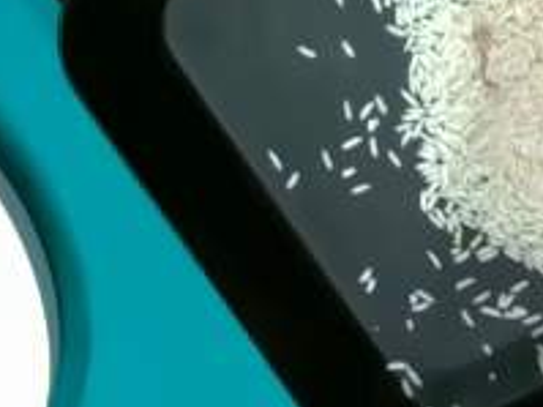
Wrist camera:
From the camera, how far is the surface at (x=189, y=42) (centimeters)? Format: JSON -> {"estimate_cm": 27.8}
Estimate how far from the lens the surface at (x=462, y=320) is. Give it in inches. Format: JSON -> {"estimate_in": 10.8}
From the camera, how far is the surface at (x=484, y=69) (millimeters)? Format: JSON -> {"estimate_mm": 247}
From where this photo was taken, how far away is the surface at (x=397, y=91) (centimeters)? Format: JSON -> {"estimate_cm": 25.9}
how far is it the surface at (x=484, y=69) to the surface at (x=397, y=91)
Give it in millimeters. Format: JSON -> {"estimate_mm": 27}
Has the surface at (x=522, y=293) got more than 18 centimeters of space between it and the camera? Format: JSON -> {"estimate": true}
